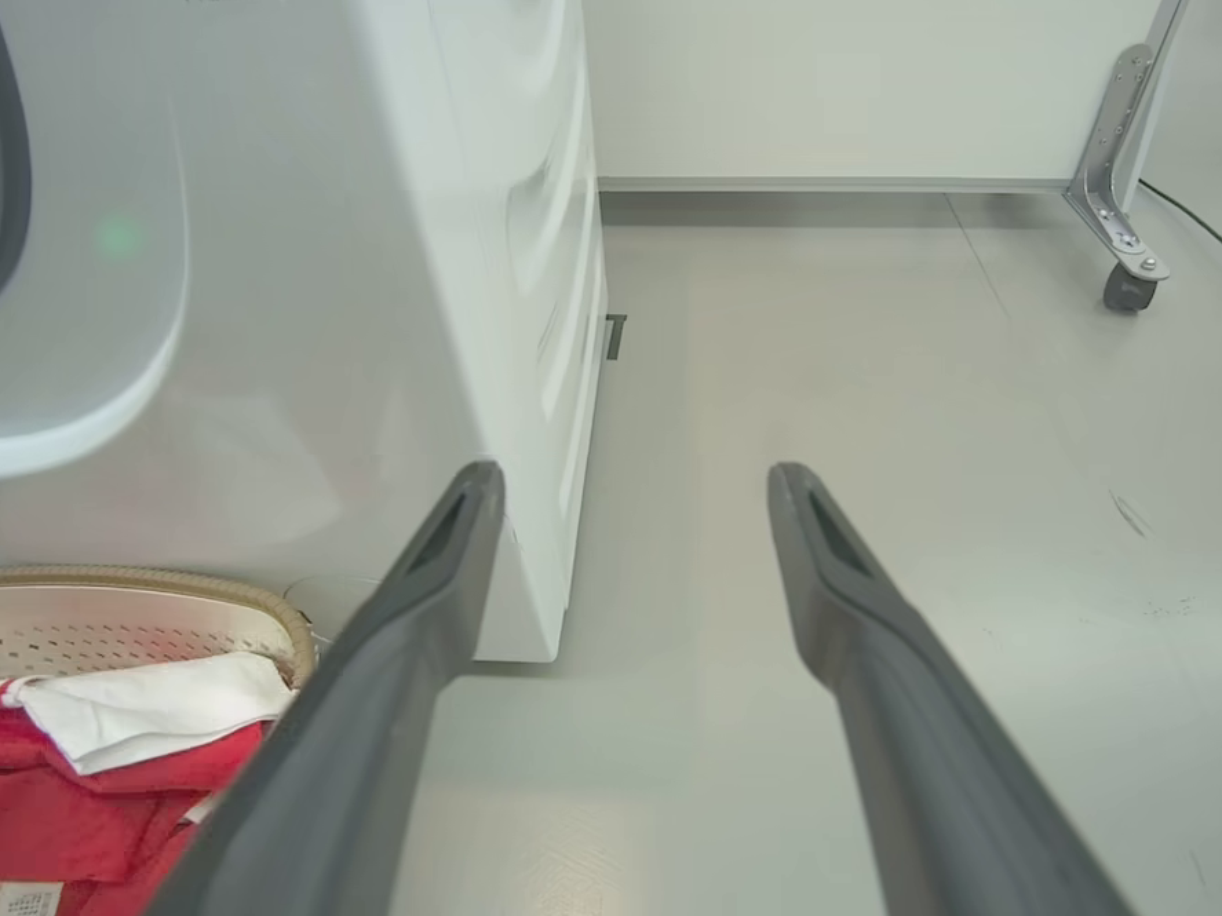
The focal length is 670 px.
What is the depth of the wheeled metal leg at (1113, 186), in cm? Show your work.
True span ≈ 25.7 cm
Endpoints: (1107, 86), (1122, 310)
Span in the image = √((1122 − 1107)² + (310 − 86)²) = 225 px
Depth = focal length × true span / span in the image = 670 × 25.7 / 225 = 76.5 cm
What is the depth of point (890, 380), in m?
0.704
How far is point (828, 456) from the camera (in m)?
0.633
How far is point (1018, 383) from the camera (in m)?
0.683
